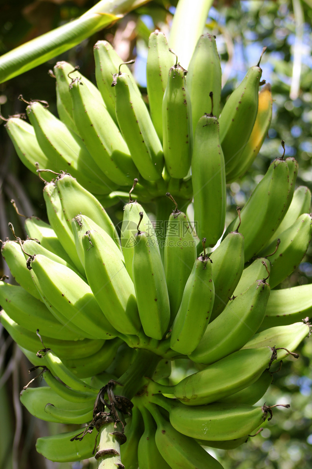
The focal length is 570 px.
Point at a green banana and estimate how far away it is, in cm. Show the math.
Position in the image: (208, 179)
Opposite edges: (211, 95), (211, 245)
Apparent size = 245 − 95 = 150 px
Real size ≈ 15.5 cm
Distance from the camera = focal length × real size / apparent size = 570 × 15.5 / 150 = 58.9 cm
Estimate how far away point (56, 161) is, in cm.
65.5
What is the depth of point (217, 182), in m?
0.585
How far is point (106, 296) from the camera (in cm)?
52.6
